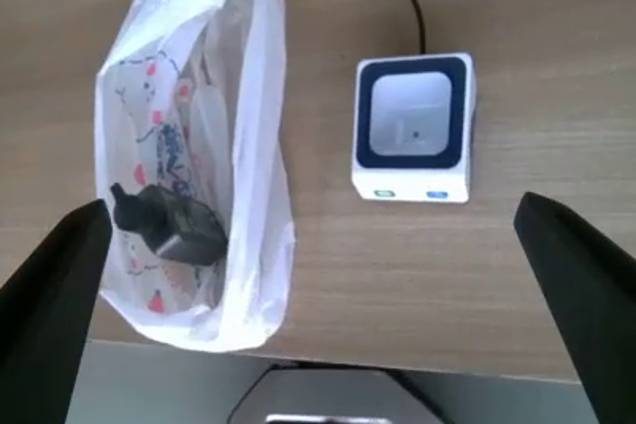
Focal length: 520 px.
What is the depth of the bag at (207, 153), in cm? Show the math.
True size: about 17.4 cm
Edges: (95, 158), (280, 150)
Size in the image = sqrt((280 - 95)^2 + (158 - 150)^2) = 185 px
Depth = focal length * true size / size in the image = 520 * 17.4 / 185 = 48.9 cm
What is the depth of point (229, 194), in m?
0.524
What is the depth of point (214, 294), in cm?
50.9
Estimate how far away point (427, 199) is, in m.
0.454
